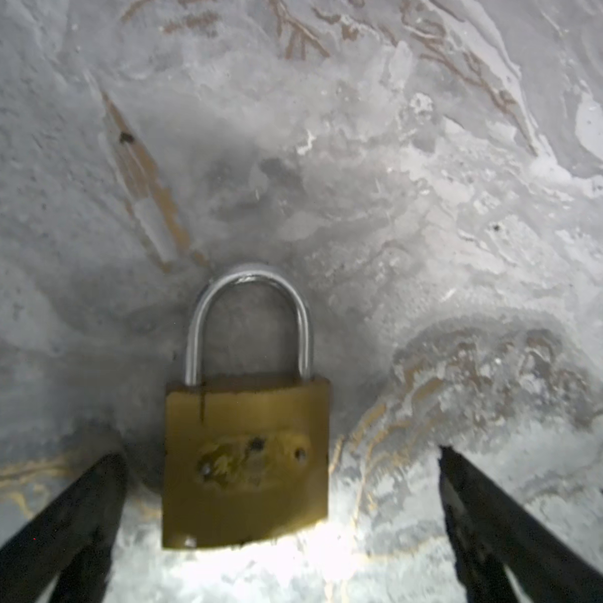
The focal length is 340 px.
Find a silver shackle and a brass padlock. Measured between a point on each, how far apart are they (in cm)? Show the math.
Silver shackle: pixel (247, 273), depth: about 10.7 cm
Brass padlock: pixel (247, 428), depth: about 9.2 cm
Offset across the image: about 4.0 cm
Depth offset = 10.7 - 9.2 = 1.5 cm
Distance = sqrt(offset across the image^2 + depth offset^2) = sqrt(4.0^2 + 1.5^2) = 4.3 cm
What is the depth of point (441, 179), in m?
0.127
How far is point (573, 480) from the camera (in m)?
0.141
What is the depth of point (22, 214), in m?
0.094
